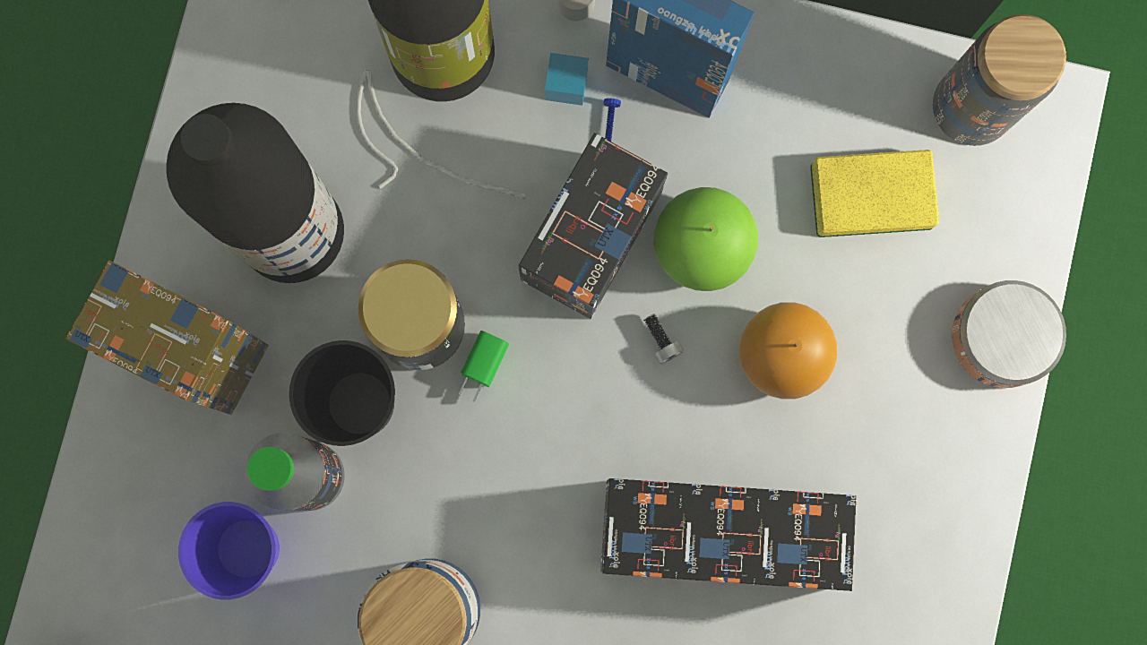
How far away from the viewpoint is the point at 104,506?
4.060 feet

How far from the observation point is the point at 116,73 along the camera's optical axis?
2022 mm

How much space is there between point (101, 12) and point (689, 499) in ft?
4.083

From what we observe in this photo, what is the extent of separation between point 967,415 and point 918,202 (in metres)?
0.179

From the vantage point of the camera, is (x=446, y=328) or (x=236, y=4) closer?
(x=446, y=328)

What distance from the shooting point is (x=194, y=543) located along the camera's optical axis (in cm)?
118.1

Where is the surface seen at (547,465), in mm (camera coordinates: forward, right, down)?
(1245, -21, 116)

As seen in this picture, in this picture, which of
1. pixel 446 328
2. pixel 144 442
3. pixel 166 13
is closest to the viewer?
pixel 446 328

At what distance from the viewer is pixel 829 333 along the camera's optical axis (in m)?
1.202

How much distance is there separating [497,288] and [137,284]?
297mm

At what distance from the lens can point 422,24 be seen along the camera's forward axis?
108.4 centimetres

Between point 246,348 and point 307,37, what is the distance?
0.279 metres

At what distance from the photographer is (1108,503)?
1.962 m

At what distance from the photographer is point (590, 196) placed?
1.196m

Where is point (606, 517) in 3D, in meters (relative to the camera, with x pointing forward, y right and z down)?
(1.183, 0.025, 0.150)

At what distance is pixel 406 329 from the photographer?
1147mm

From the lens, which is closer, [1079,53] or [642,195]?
[642,195]
